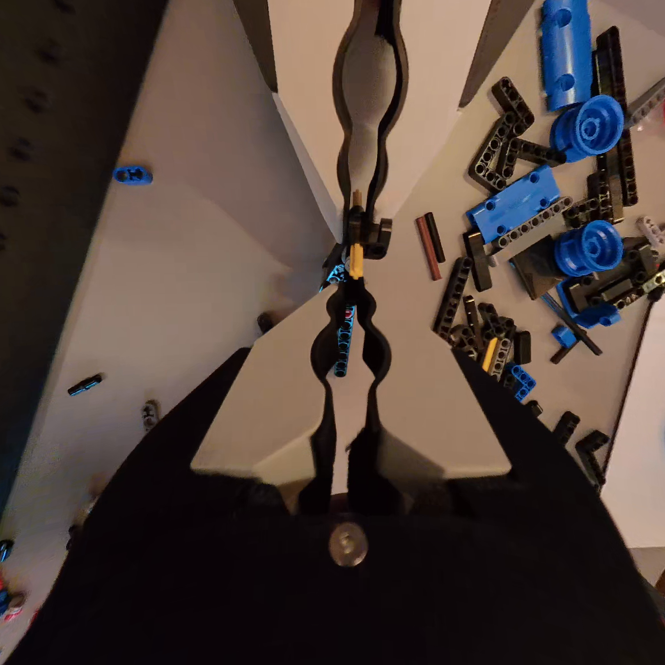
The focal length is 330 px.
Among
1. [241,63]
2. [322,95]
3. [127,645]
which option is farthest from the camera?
[241,63]

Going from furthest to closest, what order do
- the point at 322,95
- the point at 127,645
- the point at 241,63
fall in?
the point at 241,63 > the point at 322,95 > the point at 127,645

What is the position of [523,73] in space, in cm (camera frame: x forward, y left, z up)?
(17.9, -11.3, 15.3)

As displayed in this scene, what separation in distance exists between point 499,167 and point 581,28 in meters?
0.08

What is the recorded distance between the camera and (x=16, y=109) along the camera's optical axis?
0.15m

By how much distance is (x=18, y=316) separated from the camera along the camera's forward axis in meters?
0.17

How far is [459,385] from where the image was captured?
0.08m

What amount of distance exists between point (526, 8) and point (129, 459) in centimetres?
14.9

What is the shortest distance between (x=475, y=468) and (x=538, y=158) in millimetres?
204

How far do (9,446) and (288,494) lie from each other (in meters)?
0.20

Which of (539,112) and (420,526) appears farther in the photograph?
(539,112)

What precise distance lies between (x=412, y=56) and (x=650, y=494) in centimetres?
36.1

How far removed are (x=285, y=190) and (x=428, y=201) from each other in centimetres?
8.5

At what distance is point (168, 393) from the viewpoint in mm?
205

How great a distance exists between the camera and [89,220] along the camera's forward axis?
174 mm

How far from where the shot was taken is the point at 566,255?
196 millimetres

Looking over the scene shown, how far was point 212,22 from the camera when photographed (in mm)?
161

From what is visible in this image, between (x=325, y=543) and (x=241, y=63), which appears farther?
(x=241, y=63)

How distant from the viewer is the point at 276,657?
0.04 meters

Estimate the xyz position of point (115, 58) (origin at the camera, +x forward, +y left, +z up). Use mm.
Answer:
(151, 98, 126)

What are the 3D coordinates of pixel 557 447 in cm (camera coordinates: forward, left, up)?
(6.6, -4.7, -2.3)

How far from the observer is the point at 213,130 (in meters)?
0.17
